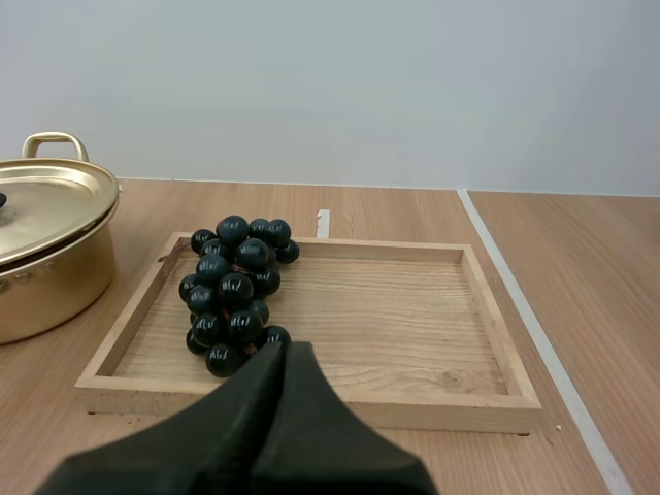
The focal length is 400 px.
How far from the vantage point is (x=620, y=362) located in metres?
0.28

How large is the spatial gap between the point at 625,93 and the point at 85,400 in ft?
1.81

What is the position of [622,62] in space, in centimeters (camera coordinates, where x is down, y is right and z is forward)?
(-19.2, 29.3, 40.0)

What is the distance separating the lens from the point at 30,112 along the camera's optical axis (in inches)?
17.34

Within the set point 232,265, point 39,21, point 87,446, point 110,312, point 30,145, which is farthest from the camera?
point 39,21

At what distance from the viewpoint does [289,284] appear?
321 mm

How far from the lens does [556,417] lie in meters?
0.24

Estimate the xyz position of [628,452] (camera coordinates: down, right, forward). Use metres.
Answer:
(0.114, 0.168, 0.225)

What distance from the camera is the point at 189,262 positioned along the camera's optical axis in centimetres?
33.9

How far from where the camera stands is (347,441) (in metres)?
0.06

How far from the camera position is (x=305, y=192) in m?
0.47

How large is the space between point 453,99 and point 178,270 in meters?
0.33

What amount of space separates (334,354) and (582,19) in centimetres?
39.2

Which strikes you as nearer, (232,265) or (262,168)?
(232,265)

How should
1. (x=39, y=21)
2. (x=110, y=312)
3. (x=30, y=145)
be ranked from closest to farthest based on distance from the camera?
(x=110, y=312) → (x=30, y=145) → (x=39, y=21)

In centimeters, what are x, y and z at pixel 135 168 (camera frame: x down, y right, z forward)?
(-10.0, -23.7, 47.8)

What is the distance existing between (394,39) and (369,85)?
4.9 cm

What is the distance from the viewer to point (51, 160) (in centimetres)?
34.2

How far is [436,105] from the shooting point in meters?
0.43

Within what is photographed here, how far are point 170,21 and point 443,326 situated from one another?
14.91 inches

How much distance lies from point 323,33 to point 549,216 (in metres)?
0.31

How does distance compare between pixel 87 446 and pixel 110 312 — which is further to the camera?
pixel 110 312
